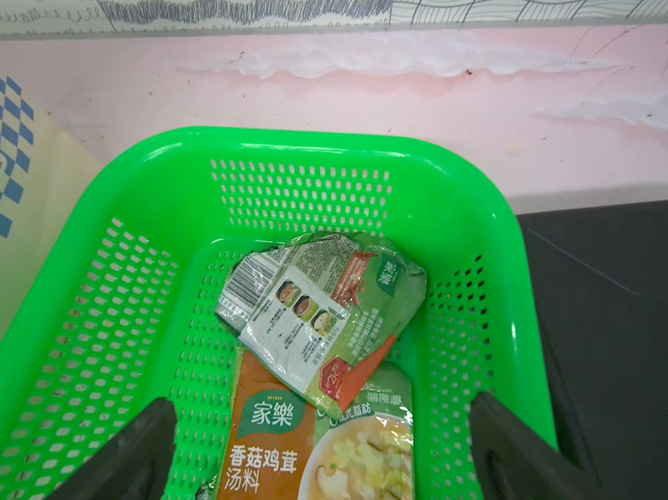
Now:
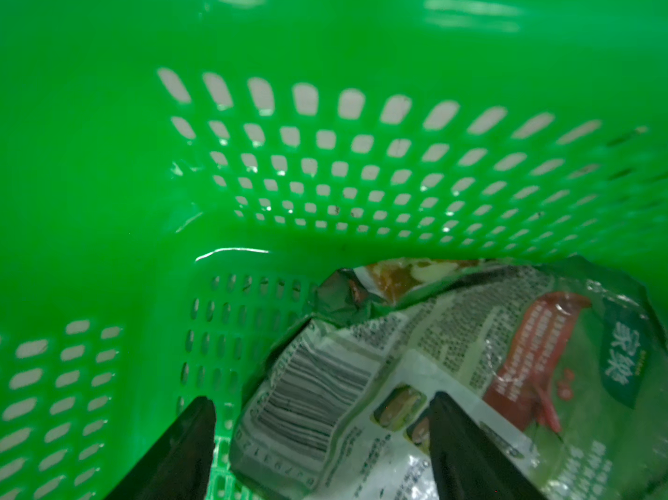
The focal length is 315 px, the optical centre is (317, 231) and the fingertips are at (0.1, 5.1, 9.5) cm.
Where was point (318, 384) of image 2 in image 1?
[252, 275]
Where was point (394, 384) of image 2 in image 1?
[285, 279]
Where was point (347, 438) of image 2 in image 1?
[265, 304]
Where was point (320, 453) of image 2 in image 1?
[251, 305]
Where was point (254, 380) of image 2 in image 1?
[228, 277]
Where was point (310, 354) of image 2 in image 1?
[250, 261]
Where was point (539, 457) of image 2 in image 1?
[349, 316]
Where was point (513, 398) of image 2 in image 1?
[342, 295]
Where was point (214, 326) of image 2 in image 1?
[216, 273]
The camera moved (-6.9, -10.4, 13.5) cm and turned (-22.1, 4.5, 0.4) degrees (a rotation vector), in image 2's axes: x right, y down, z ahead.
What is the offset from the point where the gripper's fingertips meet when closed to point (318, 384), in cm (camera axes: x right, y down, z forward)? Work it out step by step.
In image 1: (252, 275)
Lens distortion: small
With the camera's turn undone = (252, 275) rotated by (22.1, -4.5, -0.4) degrees = (224, 152)
Shift in y = 152 − 384 = -232 px
Pixels from centre = 152 − 231 = -79 px
Depth = (focal length × move down − pixels from centre × move ahead) ÷ shift = (315 × (-10.4) − (-79) × 13.5) ÷ (-232) = (-3276 − (-1066.5)) ÷ (-232) = -2209.5 ÷ (-232) = 9.5 cm
Right of the camera ≈ 0.0 cm
Down from the camera ≈ 4.3 cm
Offset = (right, down, depth) − fingertips = (0.0, 4.3, 9.5) − (0.1, 5.1, 9.5) = (-0.1, -0.8, 0.0) cm
If I closed now, would that point be between the fingertips? yes
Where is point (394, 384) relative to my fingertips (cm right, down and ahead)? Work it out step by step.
In image 1: (285, 279)
Lens distortion: small
With the camera's turn undone = (285, 279) rotated by (22.1, -4.5, -0.4) degrees = (259, 156)
Shift in y = 156 − 384 = -228 px
Pixels from centre = 156 − 231 = -75 px
Depth = (focal length × move down − pixels from centre × move ahead) ÷ shift = (315 × (-10.4) − (-75) × 13.5) ÷ (-228) = (-3276 − (-1012.5)) ÷ (-228) = -2263.5 ÷ (-228) = 9.9 cm
Right of the camera ≈ 2.5 cm
Down from the camera ≈ 4.5 cm
Offset = (right, down, depth) − fingertips = (2.5, 4.5, 9.9) − (0.1, 5.1, 9.5) = (2.4, -0.6, 0.4) cm
If I closed now, would that point be between the fingertips? maybe
